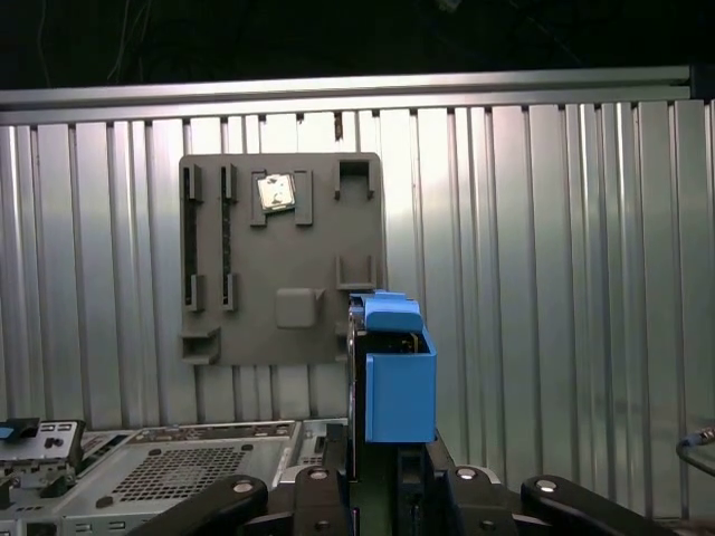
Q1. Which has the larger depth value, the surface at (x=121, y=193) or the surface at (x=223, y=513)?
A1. the surface at (x=121, y=193)

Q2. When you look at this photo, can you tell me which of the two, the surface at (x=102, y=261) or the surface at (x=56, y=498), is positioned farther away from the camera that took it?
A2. the surface at (x=102, y=261)

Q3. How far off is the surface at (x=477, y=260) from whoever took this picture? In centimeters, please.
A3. roughly 47.0 cm

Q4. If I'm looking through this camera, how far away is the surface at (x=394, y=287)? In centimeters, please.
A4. roughly 46.7 cm

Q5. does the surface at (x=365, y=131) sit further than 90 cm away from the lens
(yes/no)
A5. no

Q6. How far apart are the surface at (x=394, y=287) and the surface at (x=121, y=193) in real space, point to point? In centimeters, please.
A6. roughly 30.4 cm

